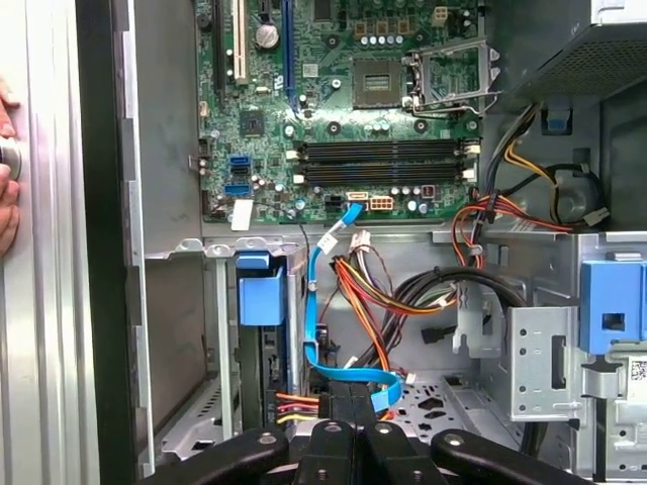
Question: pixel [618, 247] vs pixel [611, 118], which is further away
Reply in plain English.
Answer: Pixel [611, 118], I'd say.

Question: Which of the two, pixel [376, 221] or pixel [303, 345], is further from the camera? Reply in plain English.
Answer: Pixel [376, 221] is deeper.

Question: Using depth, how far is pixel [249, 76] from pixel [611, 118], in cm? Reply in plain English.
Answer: The distance is about 31.4 cm.

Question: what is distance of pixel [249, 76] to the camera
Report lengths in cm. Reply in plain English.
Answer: The camera is 35.2 cm from pixel [249, 76].

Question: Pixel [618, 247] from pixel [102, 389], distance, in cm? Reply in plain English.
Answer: They're about 27.6 cm apart.

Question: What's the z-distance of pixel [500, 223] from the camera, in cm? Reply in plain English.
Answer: Looks like 31.7 cm.

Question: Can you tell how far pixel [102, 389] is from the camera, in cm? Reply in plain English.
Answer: 20.8 cm, roughly.

